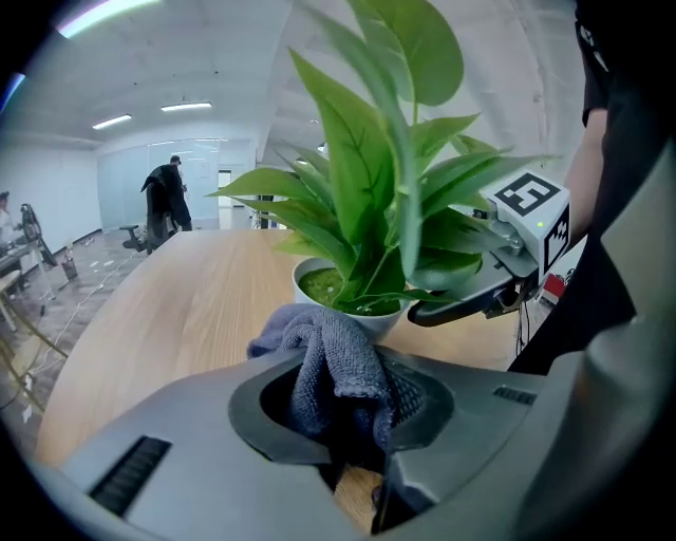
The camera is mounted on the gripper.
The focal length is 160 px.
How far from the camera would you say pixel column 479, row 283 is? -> 113 millimetres
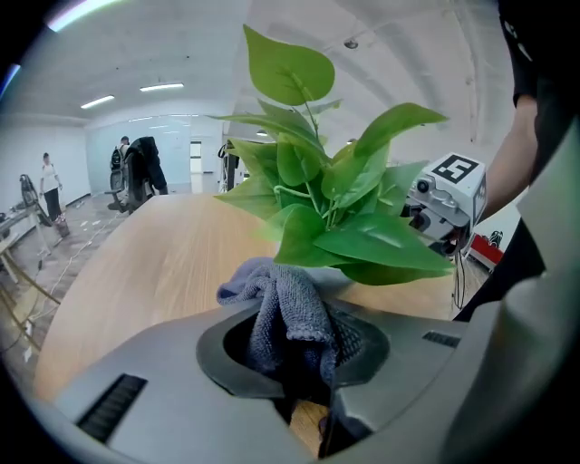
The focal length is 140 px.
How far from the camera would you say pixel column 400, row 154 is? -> 4152 millimetres
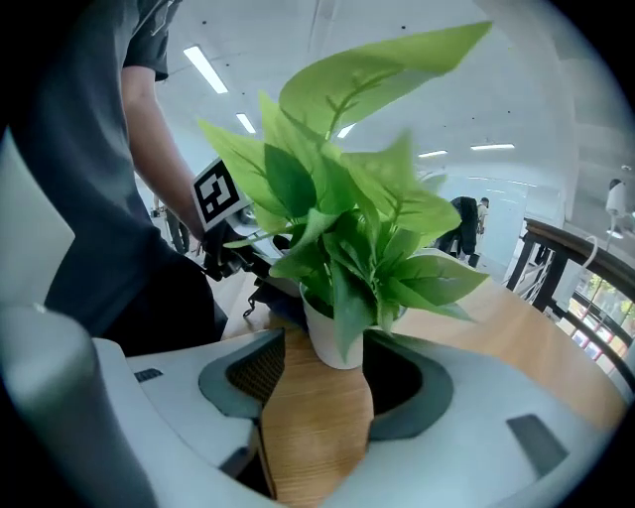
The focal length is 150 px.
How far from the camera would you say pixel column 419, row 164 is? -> 4263 millimetres
